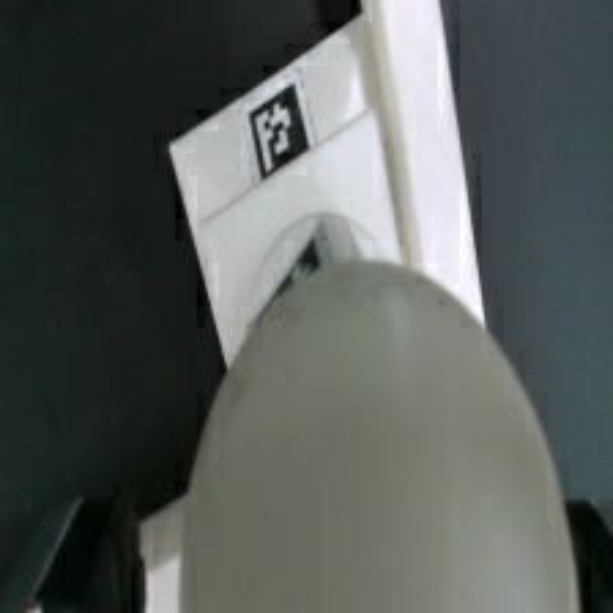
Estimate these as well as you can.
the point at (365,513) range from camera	6.7 cm.
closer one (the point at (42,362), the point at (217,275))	The point at (217,275).
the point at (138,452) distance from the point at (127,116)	8.6 cm.
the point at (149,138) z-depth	18.2 cm.
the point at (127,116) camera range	18.0 cm.
